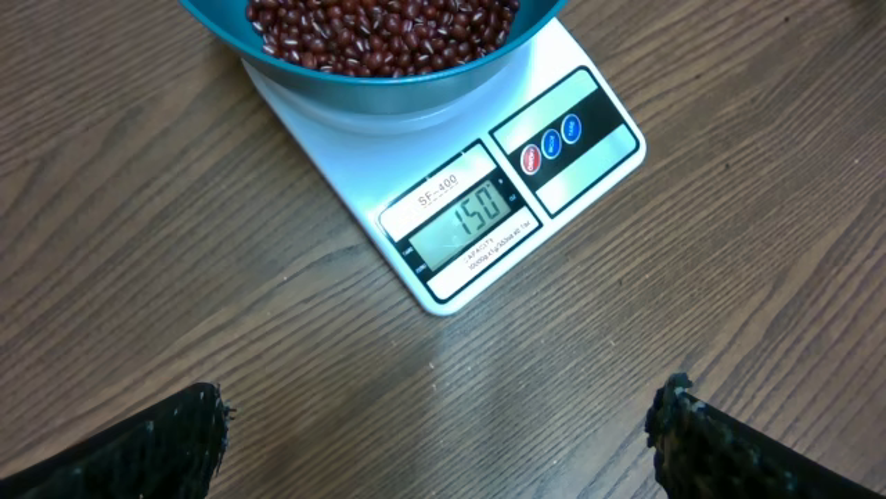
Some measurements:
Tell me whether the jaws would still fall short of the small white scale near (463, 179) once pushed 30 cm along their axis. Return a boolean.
False

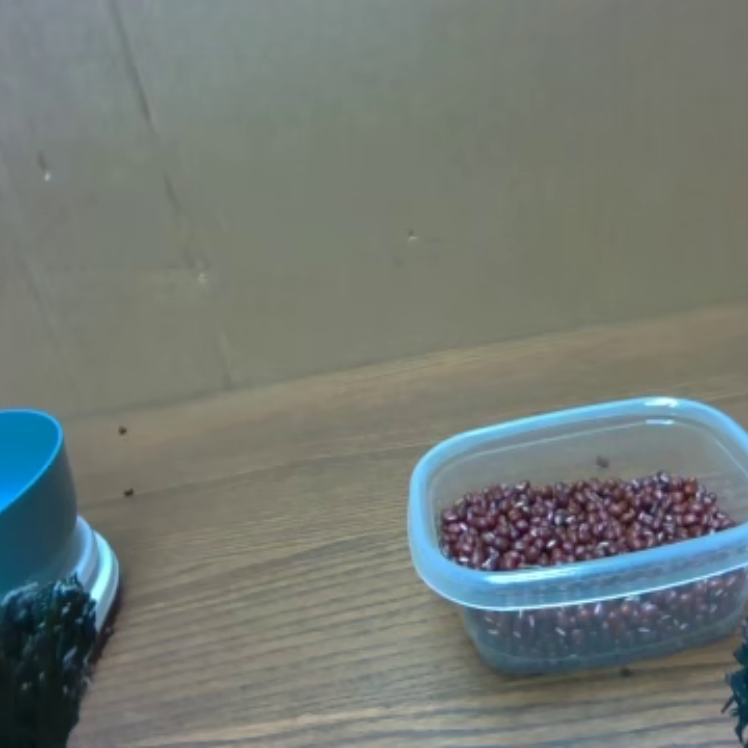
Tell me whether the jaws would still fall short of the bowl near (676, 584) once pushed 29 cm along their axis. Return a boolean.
False

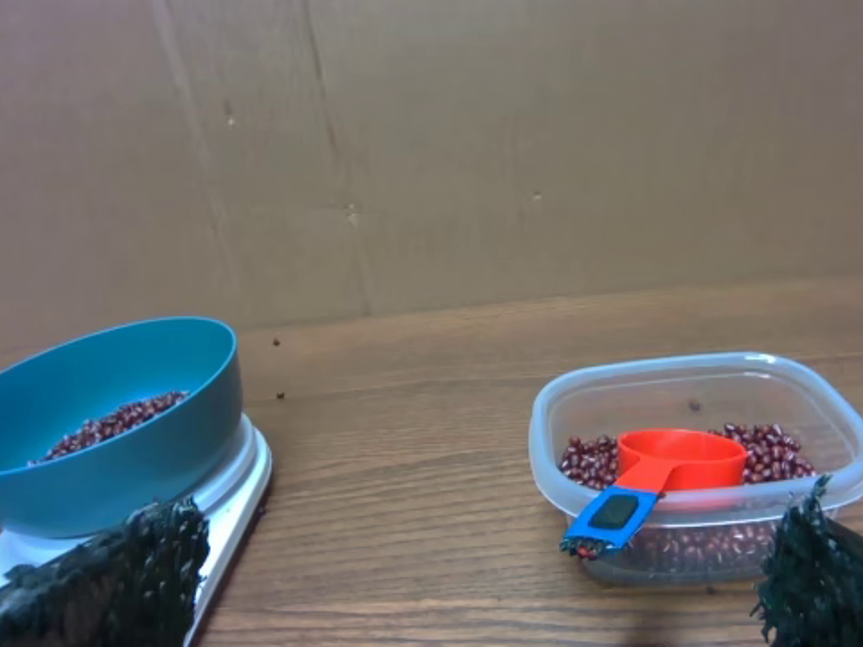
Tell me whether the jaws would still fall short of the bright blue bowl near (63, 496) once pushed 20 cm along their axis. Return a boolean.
False

